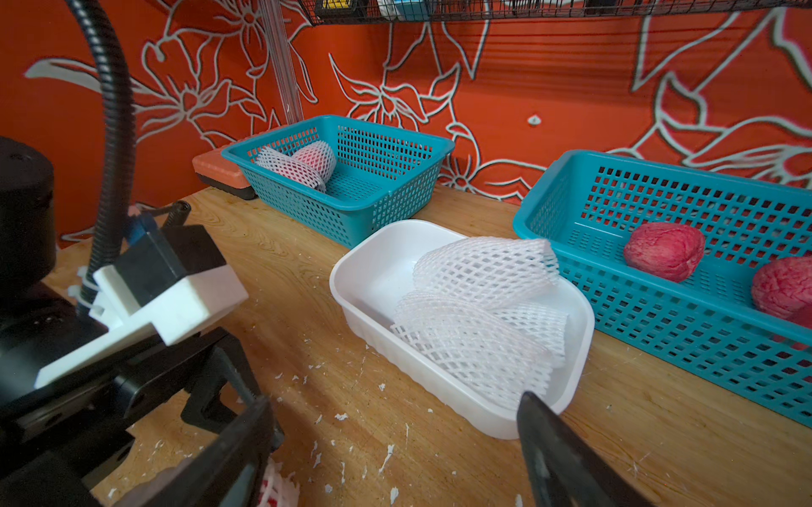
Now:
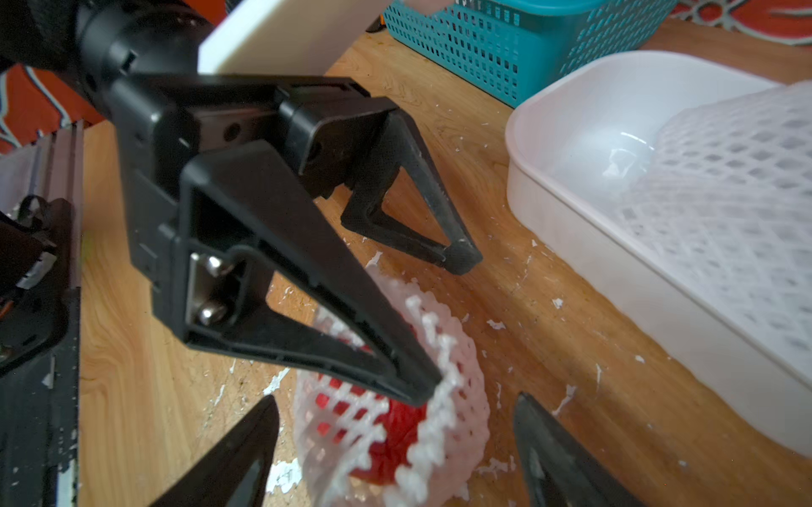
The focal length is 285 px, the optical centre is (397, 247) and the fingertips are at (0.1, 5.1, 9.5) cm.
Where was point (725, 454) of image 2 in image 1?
[475, 456]
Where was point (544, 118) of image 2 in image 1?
[359, 265]
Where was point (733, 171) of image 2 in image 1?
[441, 286]
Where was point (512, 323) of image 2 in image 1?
[352, 411]
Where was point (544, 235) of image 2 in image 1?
[368, 341]
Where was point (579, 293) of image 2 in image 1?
[395, 376]
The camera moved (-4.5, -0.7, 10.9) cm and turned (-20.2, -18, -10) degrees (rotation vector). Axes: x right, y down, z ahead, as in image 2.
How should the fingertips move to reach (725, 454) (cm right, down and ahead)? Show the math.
Match in image 1: (475, 456)
Lens distortion: small
Corrected for the turn = (475, 456) rotated by (20.2, 18, 10) degrees = (530, 359)
Disparity in x = 530 - 725 = -195 px
Pixels from centre = 530 - 397 = 133 px
Depth = (focal length * move right - pixels from centre * move ahead) / disparity = (285 * (-4.5) - 133 * 10.9) / (-195) = (-1282.5 - 1449.7) / (-195) = -2732.2 / (-195) = 14.0 cm
Right of the camera ≈ 16.2 cm
Down from the camera ≈ 9.6 cm
Offset = (right, down, depth) - fingertips = (16.2, 9.6, 14.0) - (0.1, 5.1, 9.5) = (16.1, 4.5, 4.5) cm
Between the fingers? no
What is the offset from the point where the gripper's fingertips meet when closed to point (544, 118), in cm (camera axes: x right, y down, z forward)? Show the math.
Match in image 1: (359, 265)
Lens distortion: small
Corrected for the turn = (359, 265) rotated by (20.2, 18, 10) degrees = (457, 162)
Disparity in x = 457 - 544 = -87 px
Pixels from centre = 457 - 397 = 60 px
Depth = (focal length * move right - pixels from centre * move ahead) / disparity = (285 * (-4.5) - 60 * 10.9) / (-87) = (-1282.5 - 654) / (-87) = -1936.5 / (-87) = 22.3 cm
Right of the camera ≈ 11.7 cm
Down from the camera ≈ -9.3 cm
Offset = (right, down, depth) - fingertips = (11.7, -9.3, 22.3) - (0.1, 5.1, 9.5) = (11.6, -14.4, 12.8) cm
Between the fingers? no
